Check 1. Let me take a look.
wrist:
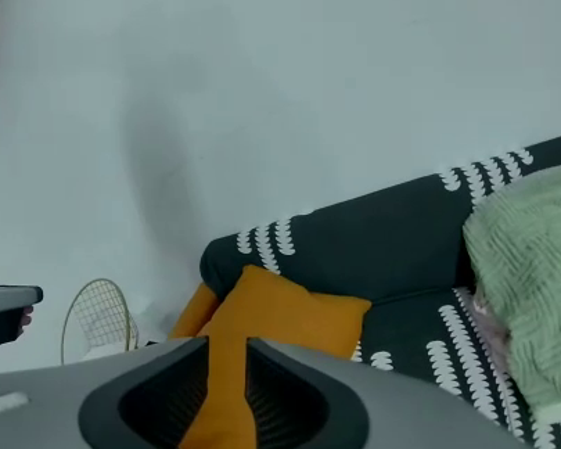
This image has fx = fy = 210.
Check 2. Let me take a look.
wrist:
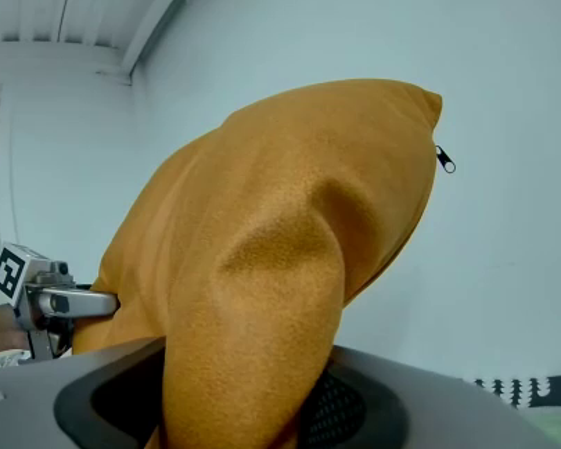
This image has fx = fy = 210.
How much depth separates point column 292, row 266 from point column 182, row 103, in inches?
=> About 41.0 inches
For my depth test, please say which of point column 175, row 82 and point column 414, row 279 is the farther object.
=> Point column 175, row 82
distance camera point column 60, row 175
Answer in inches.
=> About 34.5 inches
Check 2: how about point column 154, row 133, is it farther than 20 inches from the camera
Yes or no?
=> Yes
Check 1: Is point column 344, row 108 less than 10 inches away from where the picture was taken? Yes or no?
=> No
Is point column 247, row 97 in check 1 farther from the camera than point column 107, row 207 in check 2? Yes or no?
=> No
